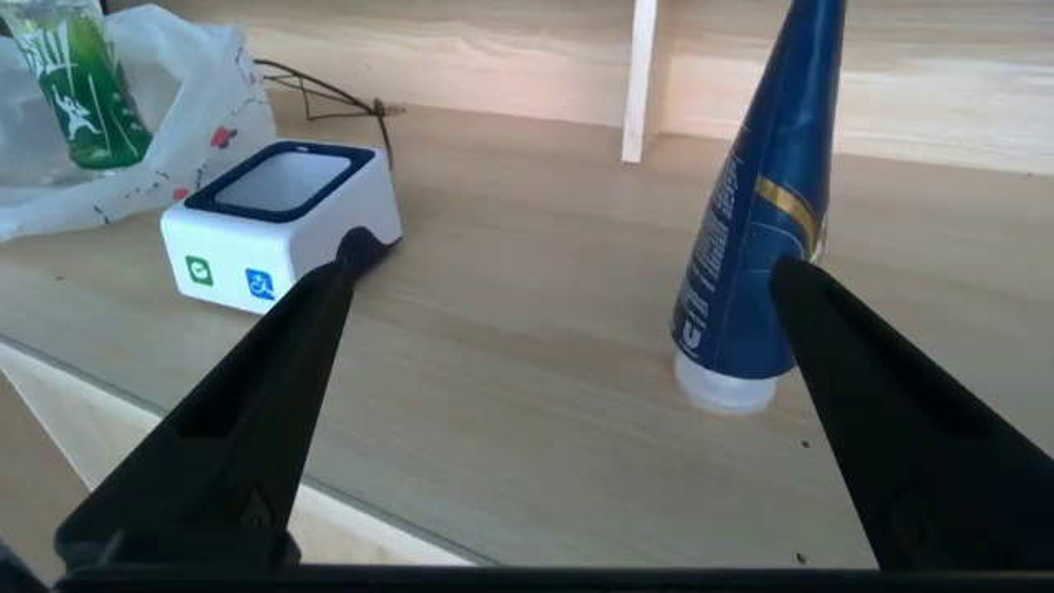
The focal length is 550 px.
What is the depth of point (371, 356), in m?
0.32
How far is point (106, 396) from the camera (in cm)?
30.5
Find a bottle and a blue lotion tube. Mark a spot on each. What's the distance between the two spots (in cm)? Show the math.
Bottle: at (56, 27), depth ≈ 48.3 cm
Blue lotion tube: at (766, 211), depth ≈ 17.4 cm
Difference in the image plane ≈ 54.0 cm
Depth difference = 48.3 - 17.4 = 30.9 cm
Distance = √(difference in the image plane² + depth difference²) = √(54.0² + 30.9²) = 62.2 cm
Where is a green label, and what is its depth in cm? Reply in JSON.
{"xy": [200, 269], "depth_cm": 32.9}
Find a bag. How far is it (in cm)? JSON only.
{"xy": [195, 81], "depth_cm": 50.7}
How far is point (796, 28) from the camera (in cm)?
14.4
